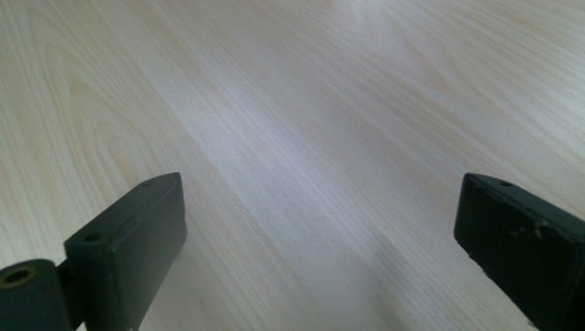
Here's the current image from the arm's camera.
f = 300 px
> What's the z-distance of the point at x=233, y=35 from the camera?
roughly 7.5 in
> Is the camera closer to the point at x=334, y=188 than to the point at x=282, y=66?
yes
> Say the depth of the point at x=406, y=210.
roughly 5.5 in
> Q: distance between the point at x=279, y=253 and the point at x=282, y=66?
roughly 4.2 in
